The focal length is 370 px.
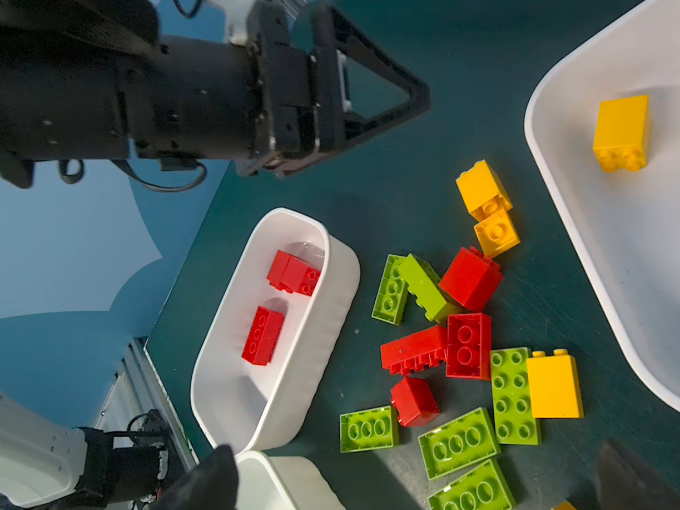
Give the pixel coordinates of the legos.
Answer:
(468,346)

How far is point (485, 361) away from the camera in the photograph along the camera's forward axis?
0.29 m

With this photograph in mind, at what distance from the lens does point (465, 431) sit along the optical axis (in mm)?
285

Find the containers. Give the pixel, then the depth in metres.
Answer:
(328, 334), 0.411 metres

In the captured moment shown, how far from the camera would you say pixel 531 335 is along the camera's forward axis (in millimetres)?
276

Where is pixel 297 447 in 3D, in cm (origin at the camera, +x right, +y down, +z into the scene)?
(-4.2, 19.7, 42.9)

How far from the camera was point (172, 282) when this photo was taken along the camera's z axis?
0.85 meters

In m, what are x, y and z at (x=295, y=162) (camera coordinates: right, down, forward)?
(-0.022, -0.048, 0.212)

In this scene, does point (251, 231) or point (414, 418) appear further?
point (251, 231)

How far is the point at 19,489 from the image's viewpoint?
1.576 ft

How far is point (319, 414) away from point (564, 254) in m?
0.29

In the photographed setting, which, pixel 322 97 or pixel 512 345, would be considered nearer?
pixel 322 97

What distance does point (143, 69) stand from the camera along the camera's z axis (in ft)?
0.60

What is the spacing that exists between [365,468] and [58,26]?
0.35 m

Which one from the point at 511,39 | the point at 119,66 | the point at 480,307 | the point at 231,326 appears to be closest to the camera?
the point at 119,66

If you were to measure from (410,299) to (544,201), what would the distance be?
0.504 feet

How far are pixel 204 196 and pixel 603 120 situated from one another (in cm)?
74.0

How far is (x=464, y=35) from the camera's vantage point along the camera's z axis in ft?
1.38

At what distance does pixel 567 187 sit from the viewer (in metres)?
0.24
